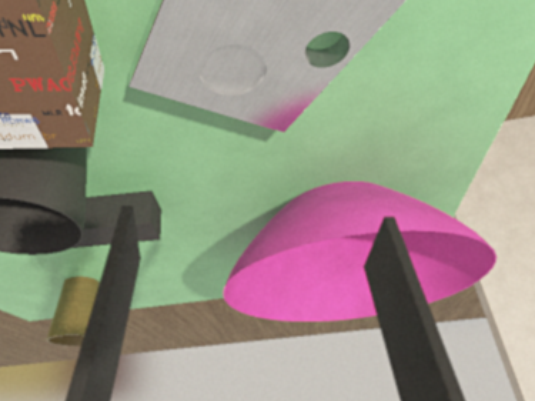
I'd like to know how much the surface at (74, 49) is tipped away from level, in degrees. 90
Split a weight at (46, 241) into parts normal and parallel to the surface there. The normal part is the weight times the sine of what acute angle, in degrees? 2
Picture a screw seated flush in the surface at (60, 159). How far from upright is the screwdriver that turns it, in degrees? 85
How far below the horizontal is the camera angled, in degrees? 30
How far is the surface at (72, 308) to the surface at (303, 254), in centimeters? 31
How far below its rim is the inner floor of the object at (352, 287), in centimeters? 8
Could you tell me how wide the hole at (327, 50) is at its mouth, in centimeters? 3
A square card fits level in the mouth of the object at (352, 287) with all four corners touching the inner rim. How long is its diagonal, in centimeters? 25
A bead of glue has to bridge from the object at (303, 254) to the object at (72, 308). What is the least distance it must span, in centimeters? 22
